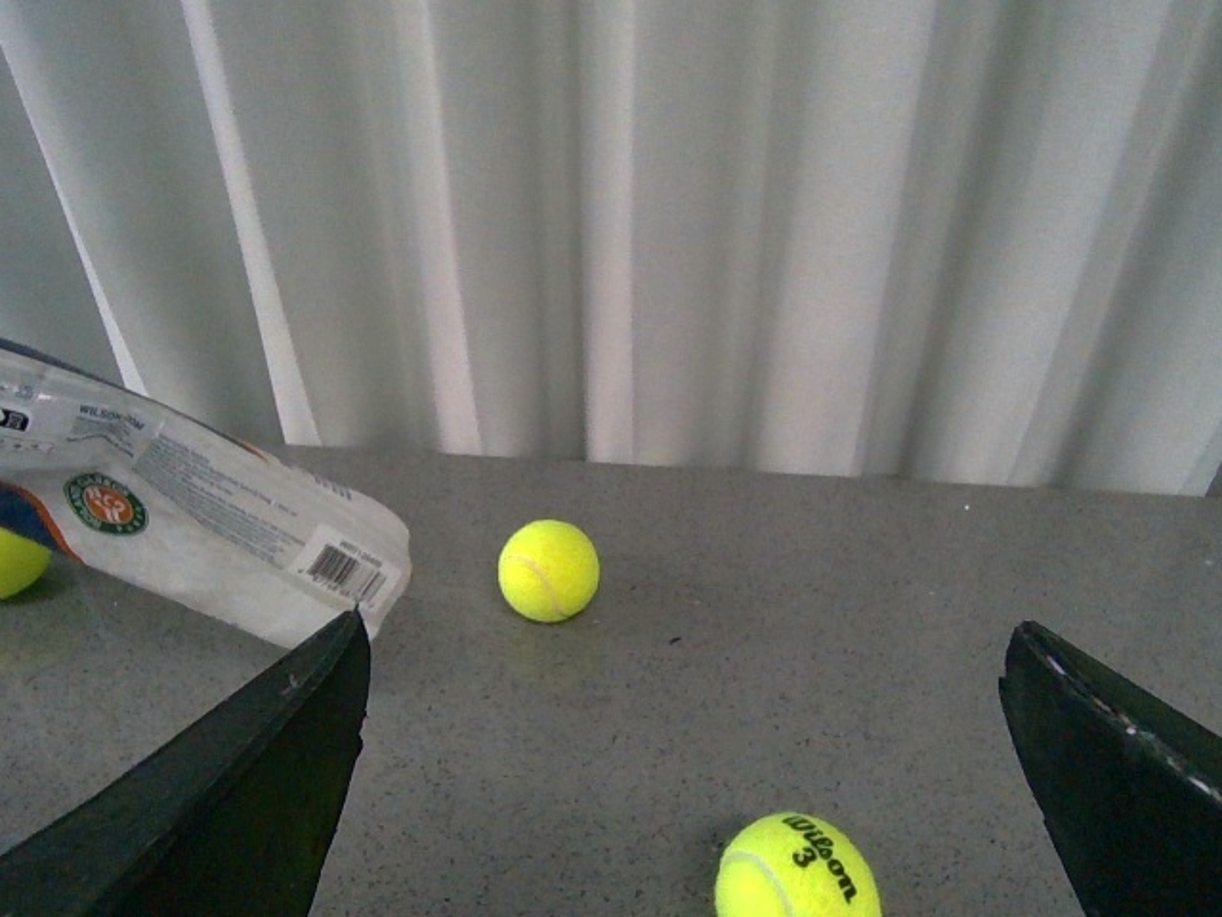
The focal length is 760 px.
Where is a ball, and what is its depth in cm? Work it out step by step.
Location: (548, 558)
Edges: (548, 520), (548, 621)
Apparent span = 621 - 520 = 101 px
True span ≈ 6.7 cm
Distance = focal length · true span / apparent span = 760 · 6.7 / 101 = 50.4 cm
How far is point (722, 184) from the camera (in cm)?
59.6
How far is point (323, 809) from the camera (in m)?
0.088
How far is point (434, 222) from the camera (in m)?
0.611
